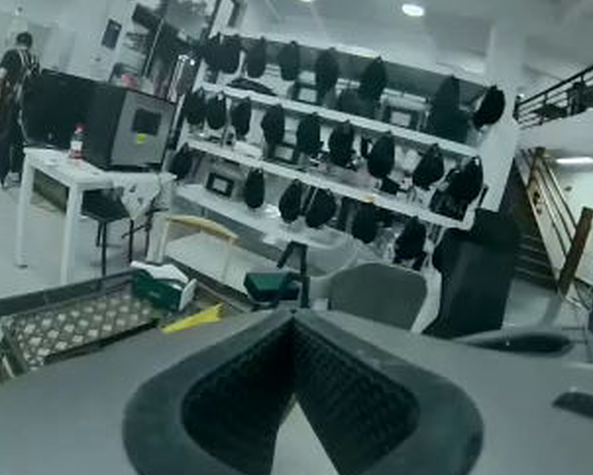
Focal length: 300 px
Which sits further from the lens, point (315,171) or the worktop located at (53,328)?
Probably point (315,171).

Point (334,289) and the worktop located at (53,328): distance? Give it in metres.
About 1.075 metres, straight-line.

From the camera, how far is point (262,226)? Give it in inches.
Estimated at 74.5 inches.

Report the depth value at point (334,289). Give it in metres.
I'd estimate 1.370 metres.

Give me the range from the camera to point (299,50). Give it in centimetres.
157.1 centimetres or so.

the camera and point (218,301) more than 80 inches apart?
no

